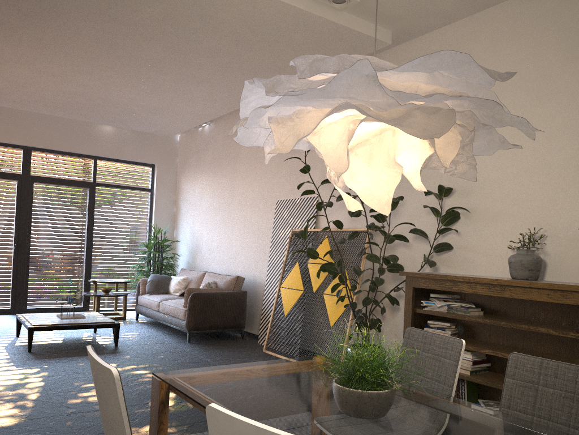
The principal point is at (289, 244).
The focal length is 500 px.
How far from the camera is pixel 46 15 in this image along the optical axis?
4727 millimetres

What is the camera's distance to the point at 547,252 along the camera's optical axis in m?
3.93

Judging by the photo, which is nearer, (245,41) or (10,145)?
(245,41)

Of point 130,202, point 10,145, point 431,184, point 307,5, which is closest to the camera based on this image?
point 307,5

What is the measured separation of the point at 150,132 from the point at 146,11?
5.11 m

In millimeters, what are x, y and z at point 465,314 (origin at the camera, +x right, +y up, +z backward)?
(1457, -572, -4156)

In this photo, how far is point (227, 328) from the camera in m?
7.14

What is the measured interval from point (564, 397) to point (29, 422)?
3410 mm

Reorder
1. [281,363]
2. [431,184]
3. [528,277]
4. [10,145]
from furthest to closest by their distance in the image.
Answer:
1. [10,145]
2. [431,184]
3. [528,277]
4. [281,363]

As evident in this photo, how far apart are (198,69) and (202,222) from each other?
11.7ft

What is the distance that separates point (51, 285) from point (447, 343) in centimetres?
828

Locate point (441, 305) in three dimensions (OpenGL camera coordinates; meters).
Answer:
(1.32, -0.52, -4.34)

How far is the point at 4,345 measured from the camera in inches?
239

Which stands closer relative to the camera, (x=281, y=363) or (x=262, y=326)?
(x=281, y=363)

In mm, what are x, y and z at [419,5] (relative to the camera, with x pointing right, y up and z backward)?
(1163, 2135, -4467)

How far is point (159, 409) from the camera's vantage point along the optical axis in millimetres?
2229

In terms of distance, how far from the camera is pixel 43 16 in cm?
477

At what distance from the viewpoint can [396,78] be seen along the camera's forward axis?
5.40 ft

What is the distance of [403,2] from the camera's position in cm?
443

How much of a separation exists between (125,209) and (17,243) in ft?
6.48

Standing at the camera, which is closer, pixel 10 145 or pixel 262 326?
pixel 262 326

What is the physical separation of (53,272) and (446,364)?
8296mm

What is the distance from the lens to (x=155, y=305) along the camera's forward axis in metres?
7.79
